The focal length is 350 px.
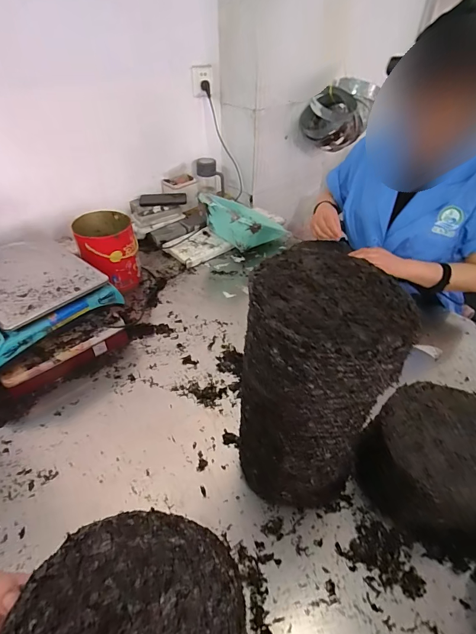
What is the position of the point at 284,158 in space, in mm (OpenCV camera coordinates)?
(176, -600, 1314)

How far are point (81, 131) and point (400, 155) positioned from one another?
0.89 meters

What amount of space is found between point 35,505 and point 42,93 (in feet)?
3.31

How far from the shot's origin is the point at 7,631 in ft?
0.86

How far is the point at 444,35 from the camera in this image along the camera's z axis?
66.0 cm

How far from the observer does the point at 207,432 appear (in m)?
0.68

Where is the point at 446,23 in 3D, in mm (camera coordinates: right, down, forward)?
(390, -549, 648)

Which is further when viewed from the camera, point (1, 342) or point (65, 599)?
point (1, 342)

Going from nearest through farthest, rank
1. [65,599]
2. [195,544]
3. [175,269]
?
[65,599] → [195,544] → [175,269]

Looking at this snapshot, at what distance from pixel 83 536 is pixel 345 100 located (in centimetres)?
147.7

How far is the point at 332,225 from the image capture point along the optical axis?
2.992 feet

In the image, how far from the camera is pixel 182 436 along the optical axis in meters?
0.67

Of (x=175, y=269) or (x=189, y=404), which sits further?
(x=175, y=269)

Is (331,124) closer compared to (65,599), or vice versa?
(65,599)

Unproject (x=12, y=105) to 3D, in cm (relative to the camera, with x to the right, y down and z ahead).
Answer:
(-64.0, -59.9, 98.3)

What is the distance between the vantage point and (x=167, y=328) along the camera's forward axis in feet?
2.96

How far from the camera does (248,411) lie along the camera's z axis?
537 millimetres

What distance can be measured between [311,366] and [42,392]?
63.5cm

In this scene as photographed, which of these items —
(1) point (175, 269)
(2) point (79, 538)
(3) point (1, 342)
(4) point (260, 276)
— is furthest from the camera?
(1) point (175, 269)

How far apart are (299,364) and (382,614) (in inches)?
15.46

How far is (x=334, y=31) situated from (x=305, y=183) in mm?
622

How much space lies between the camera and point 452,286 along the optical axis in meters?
0.87

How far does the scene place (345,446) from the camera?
1.722ft
